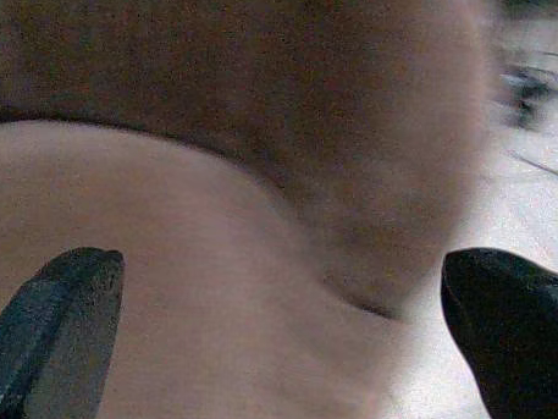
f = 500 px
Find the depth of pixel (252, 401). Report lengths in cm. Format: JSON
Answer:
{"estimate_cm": 44.1}
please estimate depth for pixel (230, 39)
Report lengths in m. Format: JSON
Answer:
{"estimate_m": 0.591}
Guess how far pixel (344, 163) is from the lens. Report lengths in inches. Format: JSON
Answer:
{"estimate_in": 19.6}
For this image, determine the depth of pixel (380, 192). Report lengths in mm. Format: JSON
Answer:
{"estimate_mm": 462}
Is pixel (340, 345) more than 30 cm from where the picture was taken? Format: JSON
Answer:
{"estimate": true}
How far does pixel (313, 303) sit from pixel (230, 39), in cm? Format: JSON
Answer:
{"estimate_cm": 32.3}
